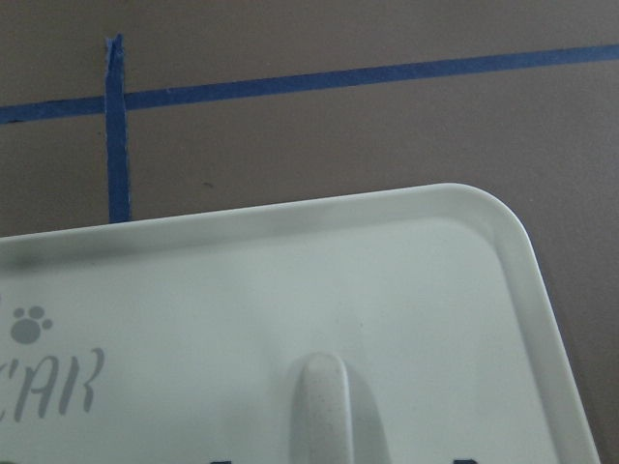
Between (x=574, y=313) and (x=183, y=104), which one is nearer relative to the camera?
(x=574, y=313)

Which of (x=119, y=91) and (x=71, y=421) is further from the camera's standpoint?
(x=119, y=91)

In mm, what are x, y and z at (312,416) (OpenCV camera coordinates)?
(1, 73, 181)

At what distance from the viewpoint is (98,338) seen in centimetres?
18.6

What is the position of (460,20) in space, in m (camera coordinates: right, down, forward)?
(0.085, -0.120, 0.252)

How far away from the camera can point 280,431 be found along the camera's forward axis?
179 mm

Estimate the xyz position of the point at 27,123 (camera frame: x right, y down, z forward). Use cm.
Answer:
(-13.6, -5.4, 21.6)

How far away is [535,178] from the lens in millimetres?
223

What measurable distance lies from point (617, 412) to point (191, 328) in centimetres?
18.4

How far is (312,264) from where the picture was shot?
0.201 meters

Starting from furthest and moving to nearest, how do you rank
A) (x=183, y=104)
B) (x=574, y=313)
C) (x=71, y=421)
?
(x=183, y=104) → (x=574, y=313) → (x=71, y=421)

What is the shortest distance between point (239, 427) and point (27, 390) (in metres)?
0.085

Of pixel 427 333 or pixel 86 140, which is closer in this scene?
pixel 427 333

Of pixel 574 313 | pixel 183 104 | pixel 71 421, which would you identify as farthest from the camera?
pixel 183 104

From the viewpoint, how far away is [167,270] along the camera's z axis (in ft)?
0.644

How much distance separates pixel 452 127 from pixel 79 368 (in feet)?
0.669

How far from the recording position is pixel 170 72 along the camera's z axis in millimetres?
230

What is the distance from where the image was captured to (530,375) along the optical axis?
0.192 metres

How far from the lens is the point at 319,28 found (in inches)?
9.62

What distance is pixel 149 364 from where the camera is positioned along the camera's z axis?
0.184 m

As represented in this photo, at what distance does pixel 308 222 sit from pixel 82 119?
0.122 metres

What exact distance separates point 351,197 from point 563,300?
0.350 feet

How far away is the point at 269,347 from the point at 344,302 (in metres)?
0.038
